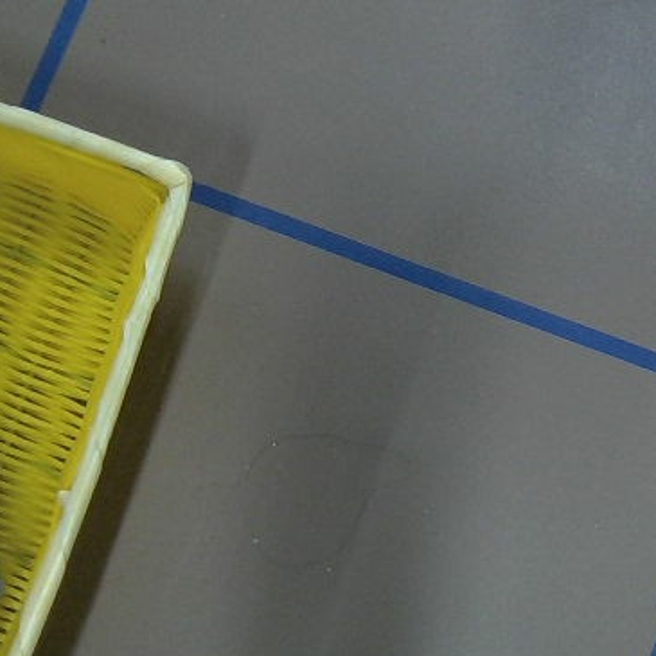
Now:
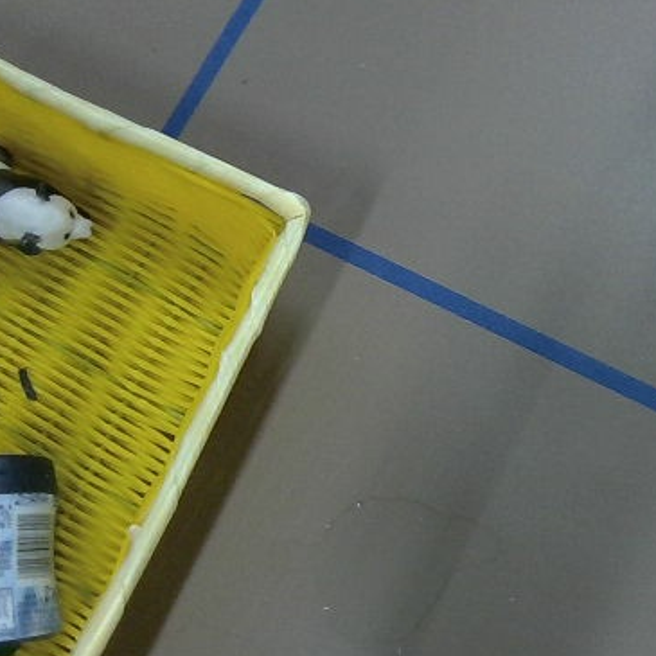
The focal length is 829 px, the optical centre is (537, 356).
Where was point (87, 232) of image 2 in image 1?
out of view
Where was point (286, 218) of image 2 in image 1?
[169, 186]
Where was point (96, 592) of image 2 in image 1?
[32, 554]
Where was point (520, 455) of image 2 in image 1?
[420, 383]
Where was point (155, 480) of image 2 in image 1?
[74, 445]
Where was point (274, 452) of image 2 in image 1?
[186, 404]
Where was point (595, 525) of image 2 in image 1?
[495, 438]
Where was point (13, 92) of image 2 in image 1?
out of view
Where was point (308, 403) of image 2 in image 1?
[213, 355]
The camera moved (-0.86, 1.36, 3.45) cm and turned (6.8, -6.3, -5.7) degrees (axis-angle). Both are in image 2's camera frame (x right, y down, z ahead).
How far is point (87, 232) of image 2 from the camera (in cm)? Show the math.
In image 1: out of view, so can't triangulate
Estimated depth ≈ 39.1 cm
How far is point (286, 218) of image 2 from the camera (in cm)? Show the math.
In image 1: (169, 186)
Lens distortion: small
Corrected for the turn = (169, 186) rotated by (-6.8, 6.3, 5.7) degrees = (292, 262)
Disparity in y = 262 - 218 = 44 px
Pixels from centre = 262 - 356 = -94 px
Depth = (focal length × move down - pixels from centre × move ahead) / disparity = (829 × 1.36 - (-94) × 3.45) / 44 = (1127.44 - (-324.3)) / 44 = 1451.74 / 44 = 33.0 cm
